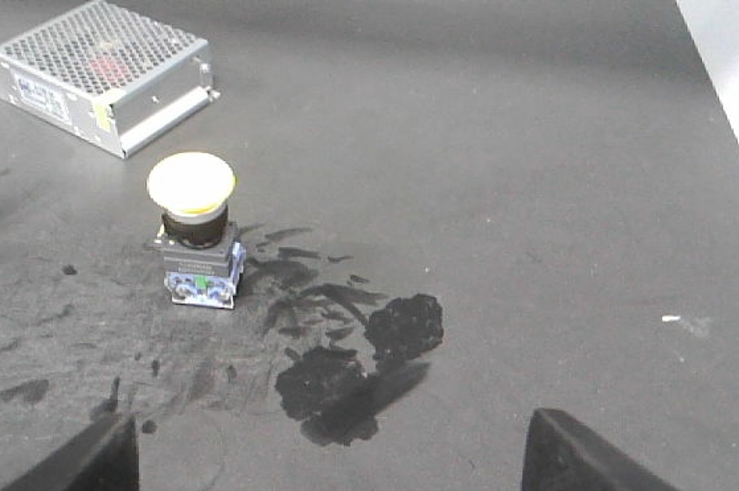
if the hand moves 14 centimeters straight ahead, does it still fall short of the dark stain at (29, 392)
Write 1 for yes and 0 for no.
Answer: 1
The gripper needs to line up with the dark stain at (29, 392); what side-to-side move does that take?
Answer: 13.9 centimeters to the left
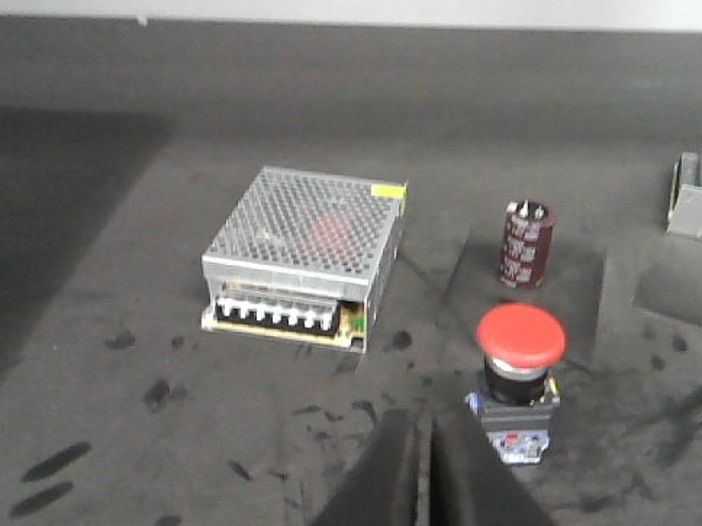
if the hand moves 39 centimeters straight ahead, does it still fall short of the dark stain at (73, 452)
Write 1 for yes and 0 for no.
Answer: 0
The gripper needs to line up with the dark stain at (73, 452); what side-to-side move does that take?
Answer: 16.4 centimeters to the left
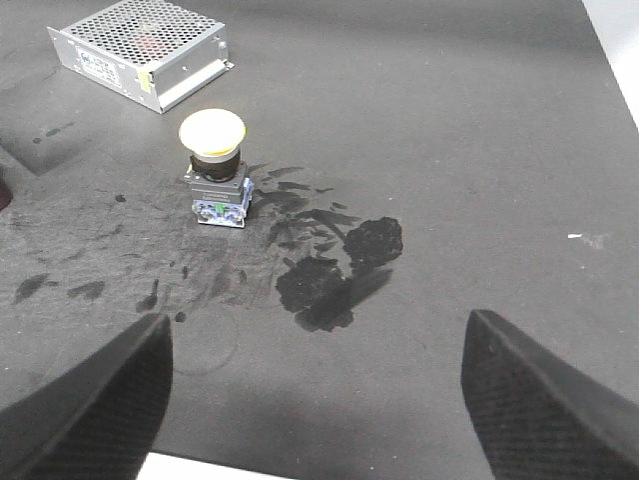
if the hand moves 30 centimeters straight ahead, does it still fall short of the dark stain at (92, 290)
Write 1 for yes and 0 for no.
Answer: 0
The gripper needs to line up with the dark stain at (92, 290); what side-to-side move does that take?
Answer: 13.8 centimeters to the left
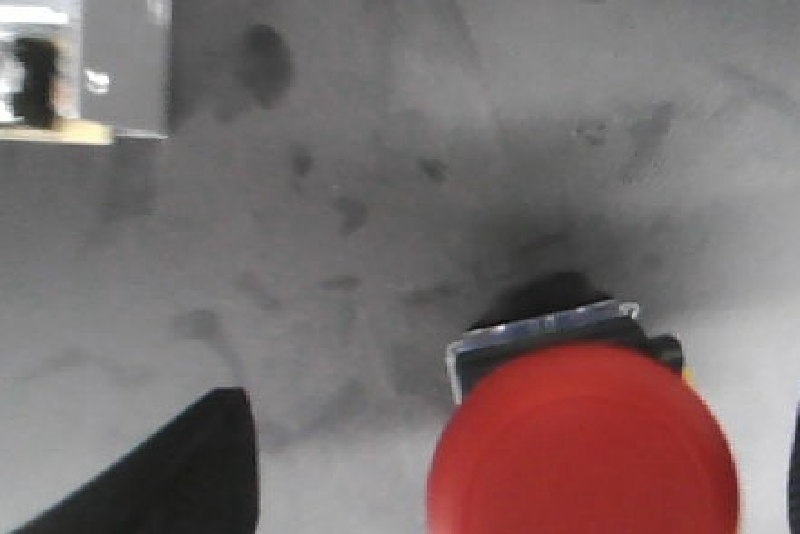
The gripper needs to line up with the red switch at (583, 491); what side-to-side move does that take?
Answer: 0.6 centimeters to the right
